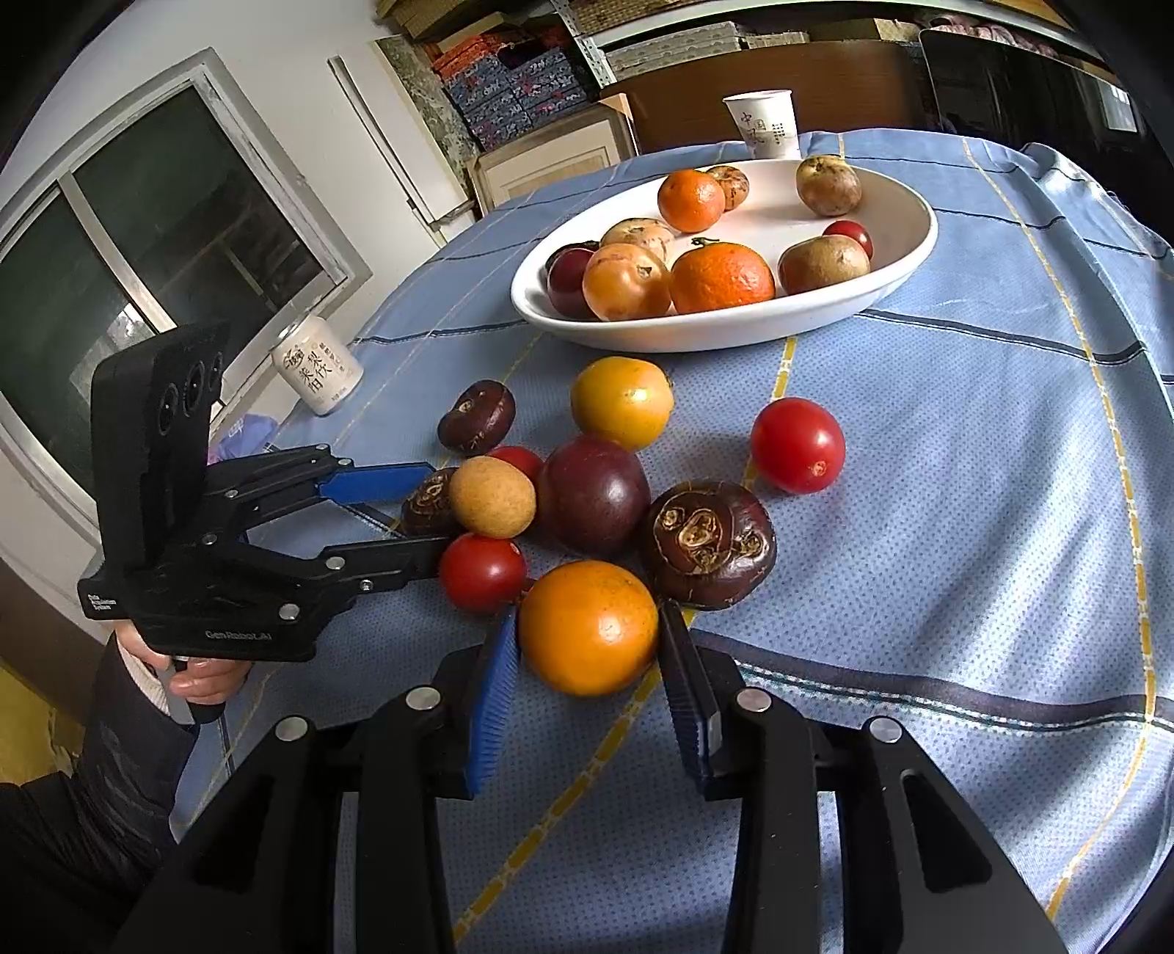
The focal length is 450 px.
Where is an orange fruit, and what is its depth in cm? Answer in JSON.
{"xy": [588, 628], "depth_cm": 10.4}
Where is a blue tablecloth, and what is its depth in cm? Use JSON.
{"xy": [953, 514], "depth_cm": 10.8}
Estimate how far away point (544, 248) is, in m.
0.284
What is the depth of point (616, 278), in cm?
18.7
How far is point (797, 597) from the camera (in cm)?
11.9
